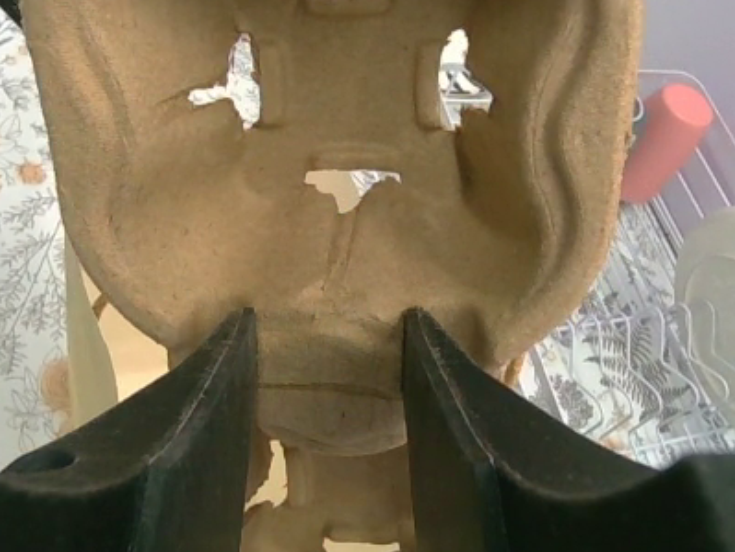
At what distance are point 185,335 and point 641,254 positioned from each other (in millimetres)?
669

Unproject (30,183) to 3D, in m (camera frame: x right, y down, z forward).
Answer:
(-0.262, -0.072, 0.547)

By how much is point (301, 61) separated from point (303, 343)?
0.207ft

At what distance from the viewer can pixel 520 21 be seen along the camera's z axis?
12.9 cm

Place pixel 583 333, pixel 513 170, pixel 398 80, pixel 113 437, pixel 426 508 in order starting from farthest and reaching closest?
pixel 583 333 > pixel 398 80 > pixel 513 170 > pixel 426 508 > pixel 113 437

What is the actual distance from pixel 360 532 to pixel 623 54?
0.15m

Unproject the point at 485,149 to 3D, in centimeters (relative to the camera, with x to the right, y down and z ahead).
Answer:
(2.4, -2.6, 14.6)

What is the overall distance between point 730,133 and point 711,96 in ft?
0.14

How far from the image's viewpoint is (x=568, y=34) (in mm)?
117

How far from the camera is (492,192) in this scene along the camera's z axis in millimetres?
149

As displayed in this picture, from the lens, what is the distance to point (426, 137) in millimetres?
166

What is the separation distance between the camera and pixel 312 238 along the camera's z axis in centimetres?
16.2

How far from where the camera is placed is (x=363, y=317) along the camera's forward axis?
0.477 ft

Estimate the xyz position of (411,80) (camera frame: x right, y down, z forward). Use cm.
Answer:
(1.0, -4.4, 16.0)

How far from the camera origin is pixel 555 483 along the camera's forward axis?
67 mm

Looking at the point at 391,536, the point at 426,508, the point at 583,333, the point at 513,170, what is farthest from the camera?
the point at 583,333

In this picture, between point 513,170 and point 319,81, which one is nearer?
point 513,170

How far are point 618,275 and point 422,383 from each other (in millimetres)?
644

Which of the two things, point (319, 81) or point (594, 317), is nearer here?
point (319, 81)

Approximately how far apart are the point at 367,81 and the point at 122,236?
2.50 inches

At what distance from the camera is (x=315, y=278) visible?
152mm

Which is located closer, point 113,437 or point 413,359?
point 113,437

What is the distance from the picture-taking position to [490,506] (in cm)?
6.4
